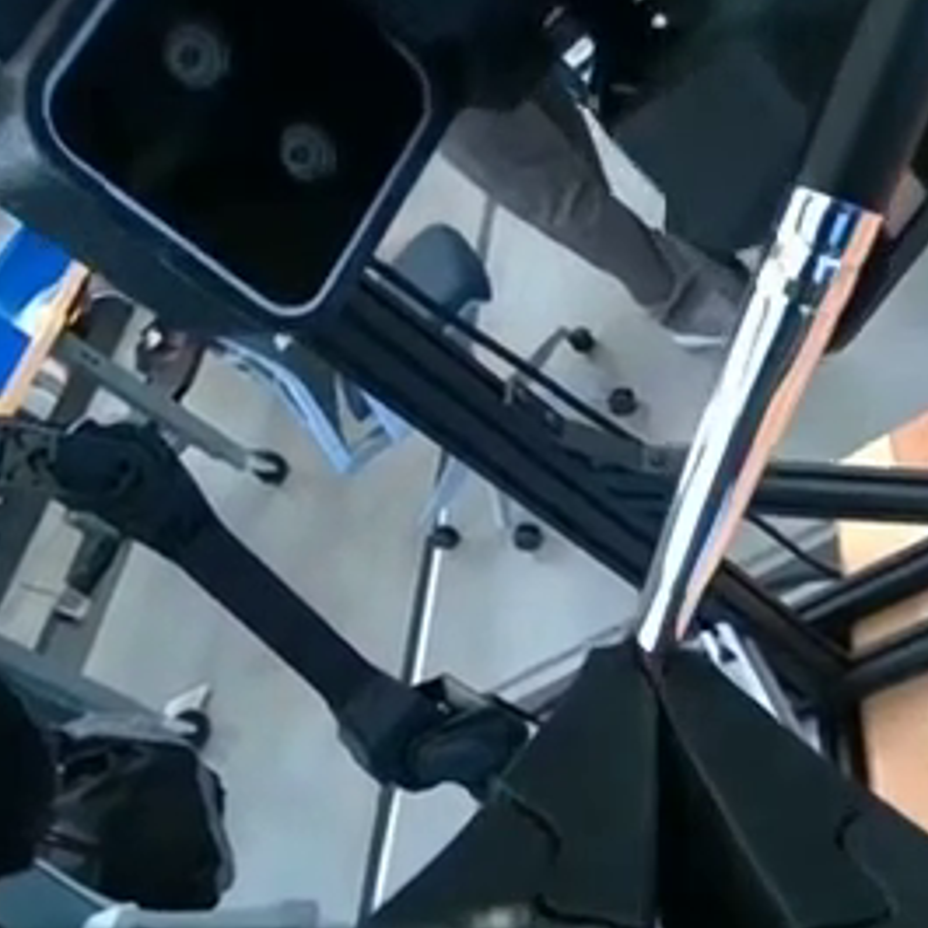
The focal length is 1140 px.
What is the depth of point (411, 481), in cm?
347.3
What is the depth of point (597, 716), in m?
0.09
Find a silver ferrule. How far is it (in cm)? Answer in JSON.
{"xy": [828, 229], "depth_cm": 8.7}
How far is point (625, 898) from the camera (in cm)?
6.3
